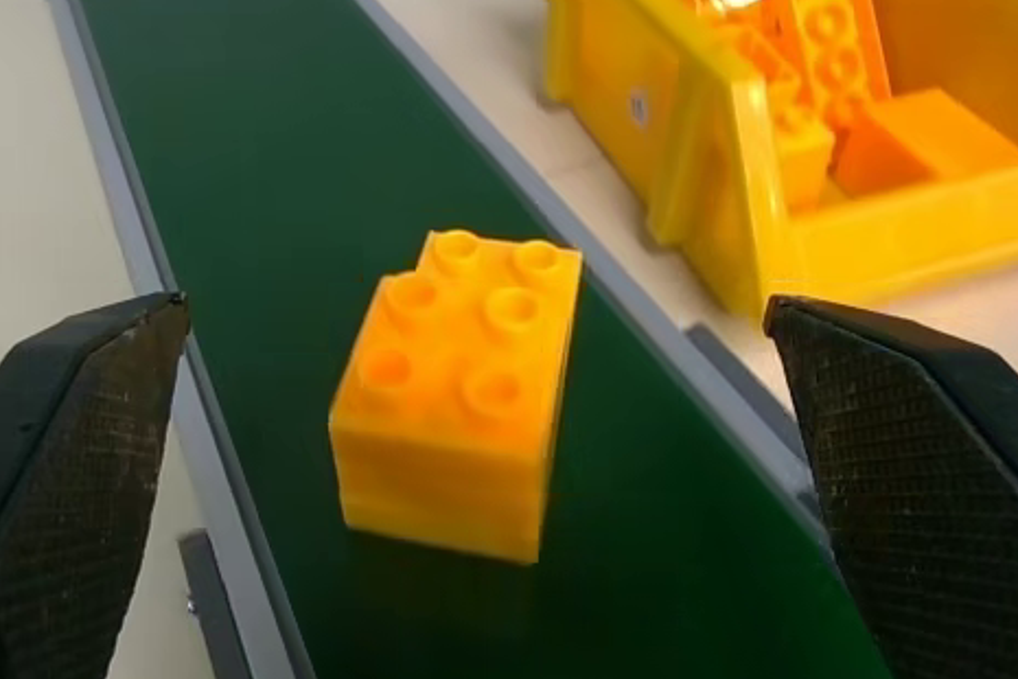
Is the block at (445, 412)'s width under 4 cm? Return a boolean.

True

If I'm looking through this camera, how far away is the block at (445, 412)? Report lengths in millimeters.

112 mm.

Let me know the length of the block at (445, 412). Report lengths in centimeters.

4.6 cm.

